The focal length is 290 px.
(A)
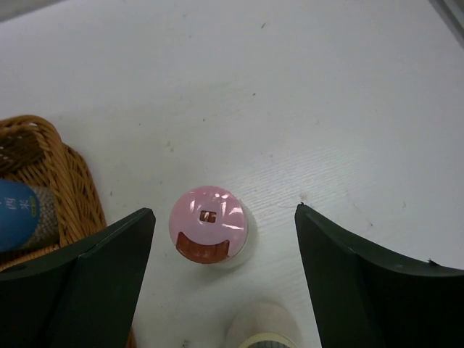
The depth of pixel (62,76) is 33 cm.
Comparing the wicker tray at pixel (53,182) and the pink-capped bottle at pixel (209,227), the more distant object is the wicker tray.
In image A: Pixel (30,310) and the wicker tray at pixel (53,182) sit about 20 cm from each other.
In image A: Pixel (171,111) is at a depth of 31 cm.
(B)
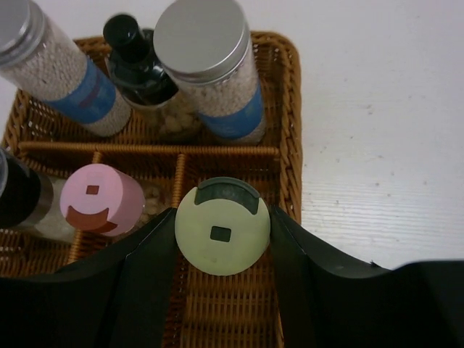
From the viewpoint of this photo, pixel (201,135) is 32 cm away.
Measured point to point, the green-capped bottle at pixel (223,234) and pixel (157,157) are 17 cm apart.
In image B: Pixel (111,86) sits 29 cm from the camera.
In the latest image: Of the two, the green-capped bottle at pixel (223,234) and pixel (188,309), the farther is pixel (188,309).
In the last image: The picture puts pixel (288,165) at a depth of 24 cm.
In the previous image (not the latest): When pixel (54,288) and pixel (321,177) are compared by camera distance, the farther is pixel (321,177).
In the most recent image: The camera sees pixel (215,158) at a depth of 26 cm.
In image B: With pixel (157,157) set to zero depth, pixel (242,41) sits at -11 cm.
